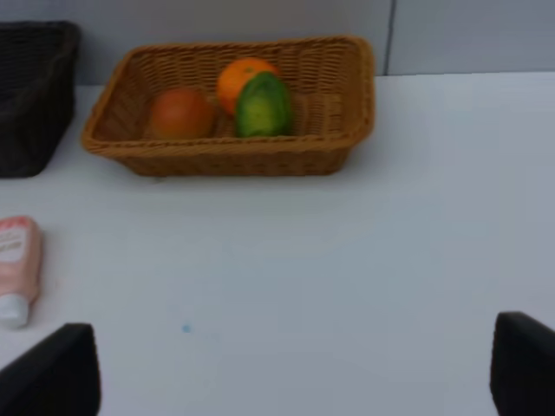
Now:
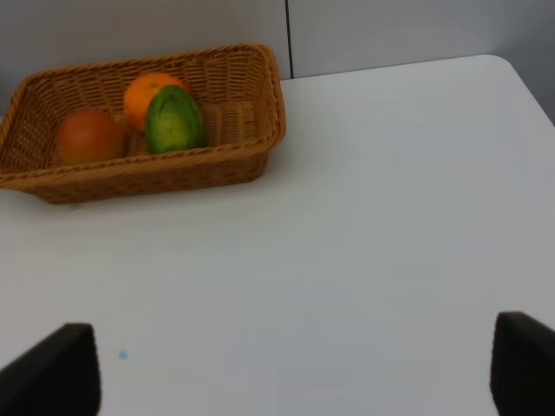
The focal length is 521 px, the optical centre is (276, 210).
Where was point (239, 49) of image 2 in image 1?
[337, 42]
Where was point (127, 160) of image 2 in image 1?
[214, 141]
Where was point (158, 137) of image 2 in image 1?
[246, 121]
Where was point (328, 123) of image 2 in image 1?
[418, 125]
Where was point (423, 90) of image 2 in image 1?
[526, 101]
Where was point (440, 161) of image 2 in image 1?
[535, 178]
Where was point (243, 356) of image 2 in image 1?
[301, 348]
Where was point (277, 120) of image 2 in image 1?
[366, 116]
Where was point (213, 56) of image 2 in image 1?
[309, 46]
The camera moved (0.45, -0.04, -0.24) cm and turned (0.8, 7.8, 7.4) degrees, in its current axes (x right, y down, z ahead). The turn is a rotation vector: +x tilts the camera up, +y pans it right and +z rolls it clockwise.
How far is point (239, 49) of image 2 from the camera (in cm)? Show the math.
Same point in image 1: (337, 42)
Lens distortion: small
Corrected for the turn = (337, 42) rotated by (-0.8, -7.8, -7.4) degrees = (244, 49)
Parallax in x = 244 - 239 = 5 px, too small to triangulate
Depth ≈ 62.7 cm
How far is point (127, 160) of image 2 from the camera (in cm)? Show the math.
Same point in image 1: (214, 141)
Lens distortion: small
Corrected for the turn = (214, 141) rotated by (-0.8, -7.8, -7.4) degrees = (133, 160)
Parallax in x = 133 - 127 = 6 px, too small to triangulate
Depth ≈ 49.7 cm
